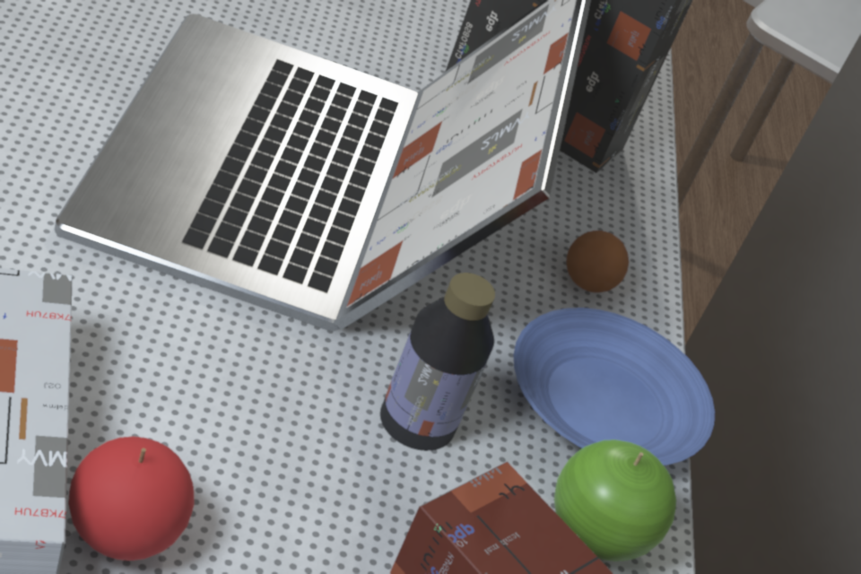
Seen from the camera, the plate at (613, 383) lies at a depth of 43.8 in.
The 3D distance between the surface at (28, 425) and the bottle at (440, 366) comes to 10.2 in.
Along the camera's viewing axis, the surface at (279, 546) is 36.2 in out.
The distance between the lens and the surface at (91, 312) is 40.1 in.
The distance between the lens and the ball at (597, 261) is 45.5 in.
